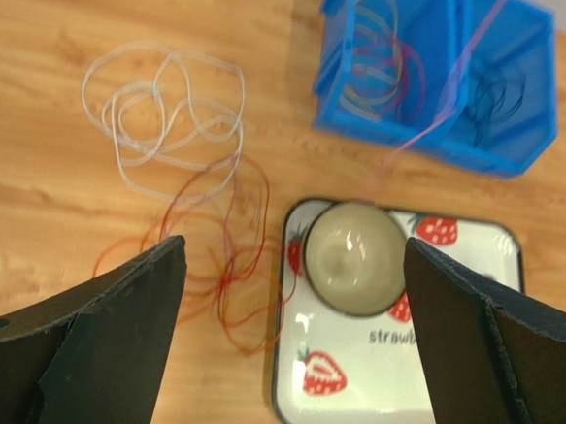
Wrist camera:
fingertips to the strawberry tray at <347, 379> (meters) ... 0.395
